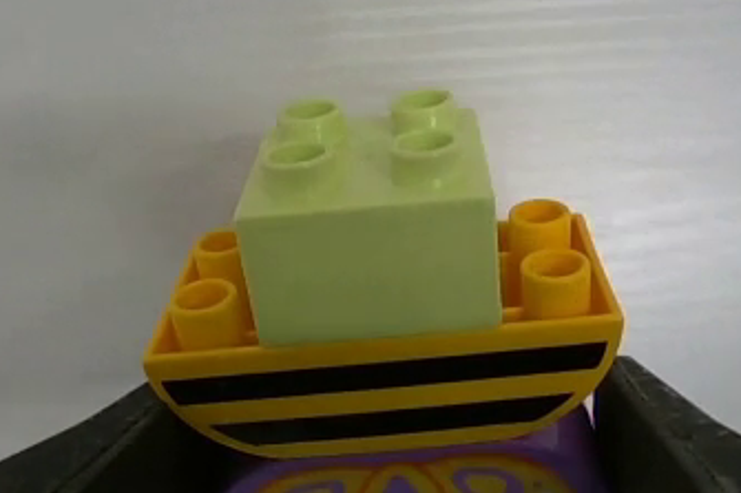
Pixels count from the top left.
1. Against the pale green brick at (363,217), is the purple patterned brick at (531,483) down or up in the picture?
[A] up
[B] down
B
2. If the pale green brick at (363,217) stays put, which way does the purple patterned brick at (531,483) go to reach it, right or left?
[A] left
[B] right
A
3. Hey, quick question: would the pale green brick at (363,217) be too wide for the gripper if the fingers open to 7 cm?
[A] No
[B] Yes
A
